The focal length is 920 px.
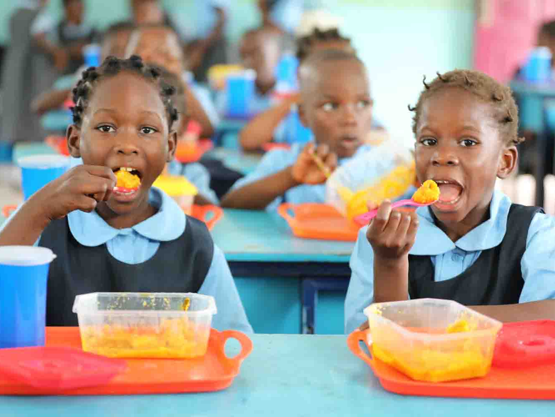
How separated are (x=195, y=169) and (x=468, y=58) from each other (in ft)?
18.0

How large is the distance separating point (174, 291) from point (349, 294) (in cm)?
31

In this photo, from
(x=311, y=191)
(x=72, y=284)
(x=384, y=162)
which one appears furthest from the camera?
(x=311, y=191)

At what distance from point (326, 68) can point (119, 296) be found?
160 cm

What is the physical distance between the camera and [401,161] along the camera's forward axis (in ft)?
7.50

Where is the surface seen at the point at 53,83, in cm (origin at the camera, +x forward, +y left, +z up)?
(690, 168, 93)

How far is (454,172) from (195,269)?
49 cm

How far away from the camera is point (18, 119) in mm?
6822

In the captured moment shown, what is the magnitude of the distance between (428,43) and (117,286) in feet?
21.4

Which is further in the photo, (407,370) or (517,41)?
(517,41)

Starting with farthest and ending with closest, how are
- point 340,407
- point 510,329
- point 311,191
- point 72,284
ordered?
point 311,191, point 72,284, point 510,329, point 340,407

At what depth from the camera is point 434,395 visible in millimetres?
1113

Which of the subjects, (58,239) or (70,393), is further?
(58,239)

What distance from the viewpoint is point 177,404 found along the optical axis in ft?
3.51

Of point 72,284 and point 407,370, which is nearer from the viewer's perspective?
point 407,370

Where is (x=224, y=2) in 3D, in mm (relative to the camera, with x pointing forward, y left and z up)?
(7347, 425, 1637)

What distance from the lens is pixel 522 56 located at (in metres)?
7.80

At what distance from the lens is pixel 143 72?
165 cm

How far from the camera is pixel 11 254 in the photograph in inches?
44.8

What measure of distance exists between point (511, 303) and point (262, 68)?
4215mm

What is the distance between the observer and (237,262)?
6.64 feet

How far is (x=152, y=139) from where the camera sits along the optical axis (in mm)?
1624

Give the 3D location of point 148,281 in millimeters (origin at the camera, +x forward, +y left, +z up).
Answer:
(1628, 227, -128)
